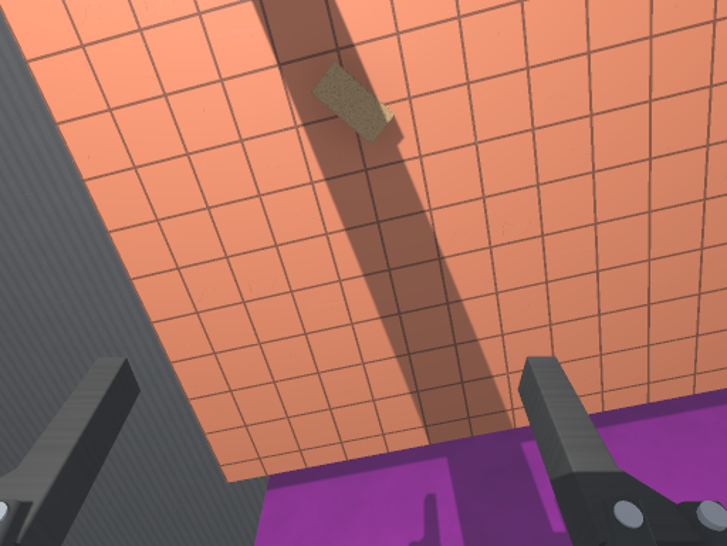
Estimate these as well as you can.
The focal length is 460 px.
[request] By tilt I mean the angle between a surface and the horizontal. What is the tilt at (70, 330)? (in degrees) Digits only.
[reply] 0
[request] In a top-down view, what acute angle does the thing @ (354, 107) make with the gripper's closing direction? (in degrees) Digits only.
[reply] 40
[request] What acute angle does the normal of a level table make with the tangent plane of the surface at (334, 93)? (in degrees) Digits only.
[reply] 90
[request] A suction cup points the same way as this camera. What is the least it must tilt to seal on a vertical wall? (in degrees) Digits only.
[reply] 67
